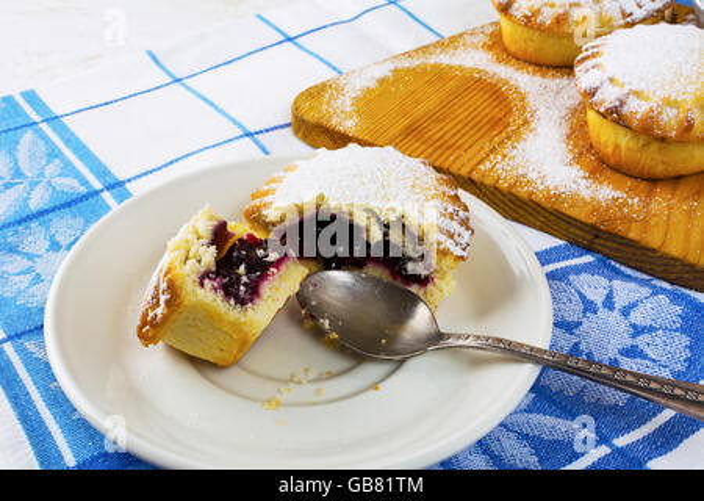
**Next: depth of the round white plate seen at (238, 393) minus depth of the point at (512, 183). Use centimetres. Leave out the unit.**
-9.9

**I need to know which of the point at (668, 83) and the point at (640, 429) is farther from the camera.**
point at (668, 83)

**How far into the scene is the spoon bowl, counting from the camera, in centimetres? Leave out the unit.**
36.0

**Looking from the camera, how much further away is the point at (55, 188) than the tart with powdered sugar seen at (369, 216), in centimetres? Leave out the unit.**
7.6

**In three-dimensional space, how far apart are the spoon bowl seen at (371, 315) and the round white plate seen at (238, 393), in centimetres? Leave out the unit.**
5.3

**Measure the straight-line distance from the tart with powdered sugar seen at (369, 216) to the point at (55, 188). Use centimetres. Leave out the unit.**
14.9

